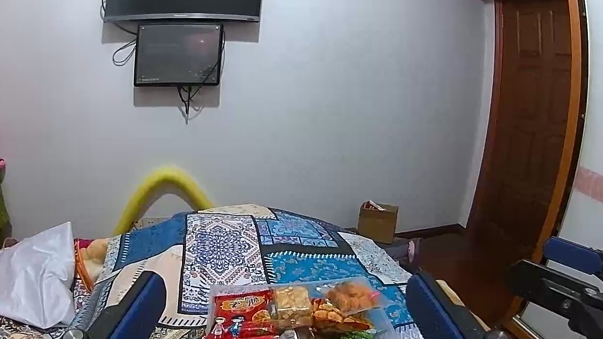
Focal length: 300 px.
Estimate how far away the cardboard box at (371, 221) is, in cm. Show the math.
True size ≈ 20.2 cm
Endpoints: (358, 219), (396, 225)
Size in the image = √((396 - 358)² + (225 - 219)²) = 38 px
Distance = focal length × true size / size in the image = 300 × 20.2 / 38 = 159.5 cm
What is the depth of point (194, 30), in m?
1.141
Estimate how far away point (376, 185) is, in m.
1.786
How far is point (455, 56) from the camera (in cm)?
166.3
